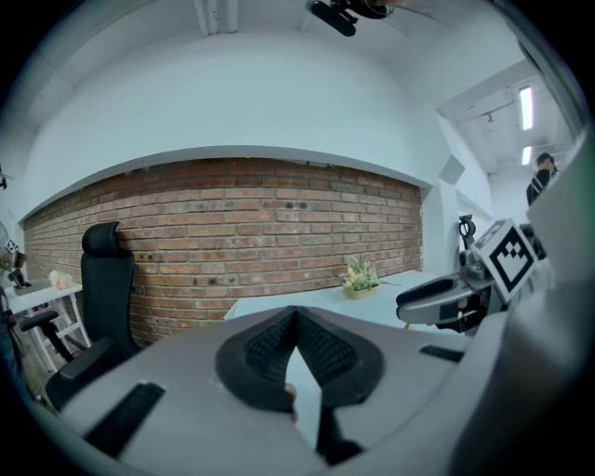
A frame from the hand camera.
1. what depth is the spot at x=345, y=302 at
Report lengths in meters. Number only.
0.56
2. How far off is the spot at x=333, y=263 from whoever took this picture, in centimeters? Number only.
74
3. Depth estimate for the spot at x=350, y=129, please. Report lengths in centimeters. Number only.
61
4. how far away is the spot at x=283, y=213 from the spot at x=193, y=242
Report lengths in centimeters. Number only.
45
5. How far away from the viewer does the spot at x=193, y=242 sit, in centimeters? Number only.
57
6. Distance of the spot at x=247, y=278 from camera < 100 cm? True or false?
true
